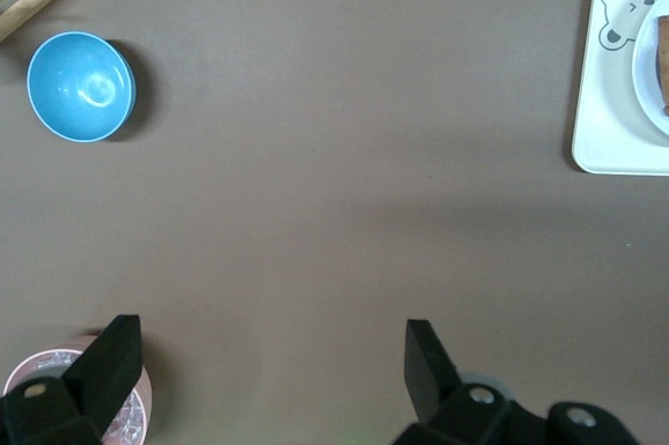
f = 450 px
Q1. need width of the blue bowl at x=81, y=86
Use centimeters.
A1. About 13.1 centimeters across.

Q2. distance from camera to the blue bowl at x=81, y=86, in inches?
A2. The depth is 22.8 inches.

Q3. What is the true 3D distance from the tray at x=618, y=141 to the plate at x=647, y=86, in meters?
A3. 0.075 meters or so.

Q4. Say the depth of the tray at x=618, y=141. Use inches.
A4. Approximately 22.4 inches.

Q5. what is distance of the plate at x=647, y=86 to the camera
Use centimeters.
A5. Estimated at 52.8 centimeters.

